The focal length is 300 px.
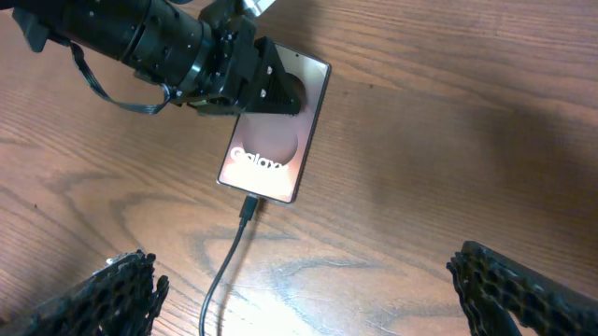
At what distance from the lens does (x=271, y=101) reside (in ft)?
0.892

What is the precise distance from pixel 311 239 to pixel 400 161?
4.53 inches

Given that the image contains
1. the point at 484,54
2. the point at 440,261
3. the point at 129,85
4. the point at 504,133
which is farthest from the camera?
the point at 129,85

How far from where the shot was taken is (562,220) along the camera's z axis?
0.256m

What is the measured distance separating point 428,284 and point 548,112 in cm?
19.8

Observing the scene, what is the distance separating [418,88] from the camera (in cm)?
31.6

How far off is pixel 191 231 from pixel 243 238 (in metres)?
0.059

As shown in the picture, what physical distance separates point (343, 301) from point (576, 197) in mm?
222

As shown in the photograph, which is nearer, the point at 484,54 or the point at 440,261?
the point at 440,261

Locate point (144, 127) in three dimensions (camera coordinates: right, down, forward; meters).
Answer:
(-0.186, -0.048, 0.370)

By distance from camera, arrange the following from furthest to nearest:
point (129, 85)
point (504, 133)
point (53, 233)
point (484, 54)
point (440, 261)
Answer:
1. point (129, 85)
2. point (53, 233)
3. point (484, 54)
4. point (504, 133)
5. point (440, 261)

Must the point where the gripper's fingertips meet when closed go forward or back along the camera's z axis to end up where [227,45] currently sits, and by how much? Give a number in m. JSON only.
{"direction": "forward", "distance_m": 0.137}

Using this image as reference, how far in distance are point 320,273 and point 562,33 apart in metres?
0.340

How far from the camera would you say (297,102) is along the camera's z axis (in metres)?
0.301

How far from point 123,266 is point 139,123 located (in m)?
0.334

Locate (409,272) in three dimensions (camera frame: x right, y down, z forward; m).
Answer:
(0.101, 0.094, 0.268)

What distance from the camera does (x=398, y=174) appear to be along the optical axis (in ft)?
0.965

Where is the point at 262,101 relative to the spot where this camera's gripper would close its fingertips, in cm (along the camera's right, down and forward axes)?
(-2.9, -9.1, 16.6)

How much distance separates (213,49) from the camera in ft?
0.764

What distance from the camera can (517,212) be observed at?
0.264 metres

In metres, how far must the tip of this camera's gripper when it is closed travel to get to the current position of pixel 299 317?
0.207

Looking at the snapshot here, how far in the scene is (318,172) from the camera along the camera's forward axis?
12.22 inches

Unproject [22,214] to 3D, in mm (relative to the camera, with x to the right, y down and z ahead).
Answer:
(-337, 59, 370)

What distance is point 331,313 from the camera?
0.888 feet

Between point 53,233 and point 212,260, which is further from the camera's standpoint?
point 53,233

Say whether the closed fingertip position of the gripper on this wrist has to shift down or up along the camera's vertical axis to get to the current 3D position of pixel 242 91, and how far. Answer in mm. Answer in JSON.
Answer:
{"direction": "up", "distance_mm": 95}

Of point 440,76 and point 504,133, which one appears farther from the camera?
point 440,76
